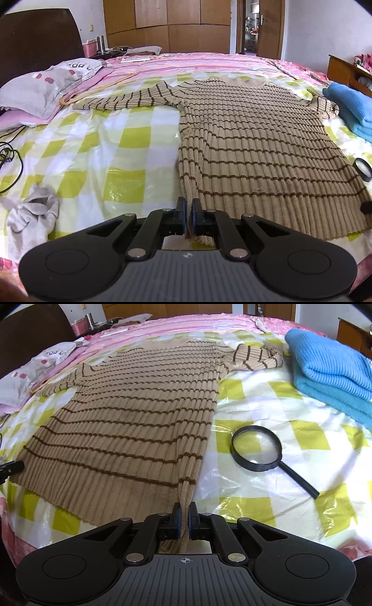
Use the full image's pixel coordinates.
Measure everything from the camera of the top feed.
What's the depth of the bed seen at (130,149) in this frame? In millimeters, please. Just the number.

281

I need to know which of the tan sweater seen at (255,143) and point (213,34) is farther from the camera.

point (213,34)

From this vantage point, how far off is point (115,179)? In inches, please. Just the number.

9.0

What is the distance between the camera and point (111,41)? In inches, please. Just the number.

70.7

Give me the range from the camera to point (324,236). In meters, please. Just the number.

0.147

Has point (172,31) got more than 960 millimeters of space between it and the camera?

yes

